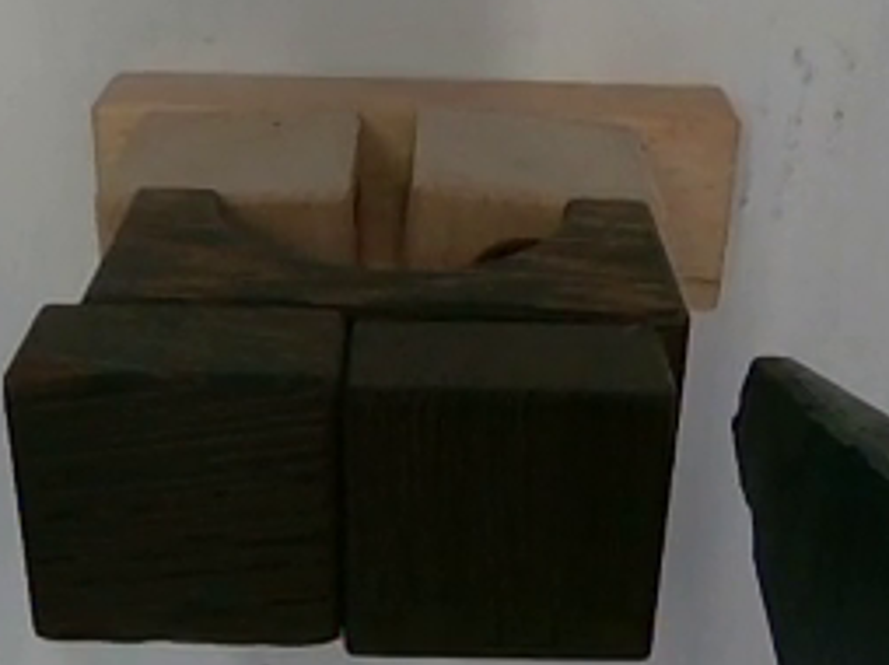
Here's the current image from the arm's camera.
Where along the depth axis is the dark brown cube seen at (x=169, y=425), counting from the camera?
~4.8 in.
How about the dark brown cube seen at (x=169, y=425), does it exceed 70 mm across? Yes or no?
No.
